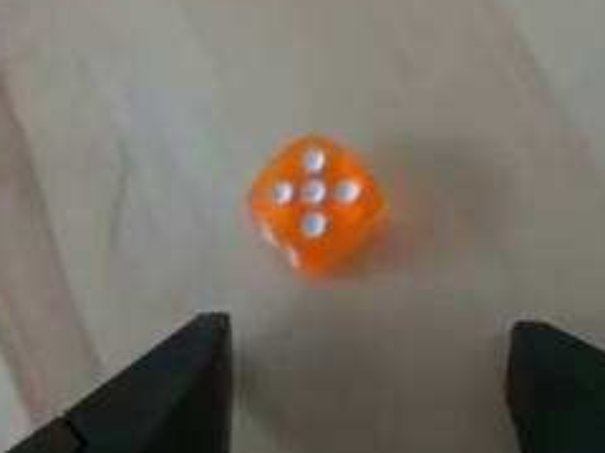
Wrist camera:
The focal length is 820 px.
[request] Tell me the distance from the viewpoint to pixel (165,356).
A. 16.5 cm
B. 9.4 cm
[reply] B
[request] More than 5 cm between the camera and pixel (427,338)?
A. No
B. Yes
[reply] B
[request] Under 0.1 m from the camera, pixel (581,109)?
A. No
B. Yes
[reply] A
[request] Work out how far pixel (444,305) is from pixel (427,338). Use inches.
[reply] 0.2 in.
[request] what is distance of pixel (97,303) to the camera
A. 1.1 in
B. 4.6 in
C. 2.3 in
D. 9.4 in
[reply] B
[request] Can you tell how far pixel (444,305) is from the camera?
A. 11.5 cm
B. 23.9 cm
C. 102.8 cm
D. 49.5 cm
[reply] A
